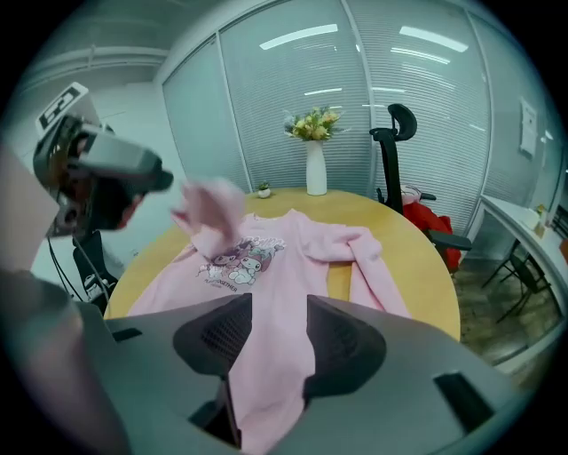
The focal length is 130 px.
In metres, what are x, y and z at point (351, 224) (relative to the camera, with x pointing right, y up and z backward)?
(0.196, 0.016, -0.348)

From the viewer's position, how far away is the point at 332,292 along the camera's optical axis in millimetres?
196

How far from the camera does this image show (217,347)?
61mm

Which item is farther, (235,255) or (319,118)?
(319,118)

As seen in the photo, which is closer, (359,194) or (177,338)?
(177,338)

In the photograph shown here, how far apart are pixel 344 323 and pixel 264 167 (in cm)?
124.5

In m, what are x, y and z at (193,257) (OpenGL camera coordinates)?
(-0.233, -0.072, -0.315)

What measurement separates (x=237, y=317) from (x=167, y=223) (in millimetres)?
2040

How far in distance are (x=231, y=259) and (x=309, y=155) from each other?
0.503 m

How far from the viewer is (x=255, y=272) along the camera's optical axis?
251mm

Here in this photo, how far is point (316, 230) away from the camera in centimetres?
32.5

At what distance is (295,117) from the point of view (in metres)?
0.435

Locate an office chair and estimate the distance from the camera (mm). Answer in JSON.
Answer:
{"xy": [395, 170], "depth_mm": 398}

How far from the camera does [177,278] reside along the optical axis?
0.256m

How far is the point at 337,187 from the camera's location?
99.8 cm

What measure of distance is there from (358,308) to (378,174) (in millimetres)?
1084

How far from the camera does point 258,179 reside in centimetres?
122.4

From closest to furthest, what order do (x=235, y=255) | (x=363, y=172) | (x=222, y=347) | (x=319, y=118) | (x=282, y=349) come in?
1. (x=222, y=347)
2. (x=282, y=349)
3. (x=235, y=255)
4. (x=319, y=118)
5. (x=363, y=172)
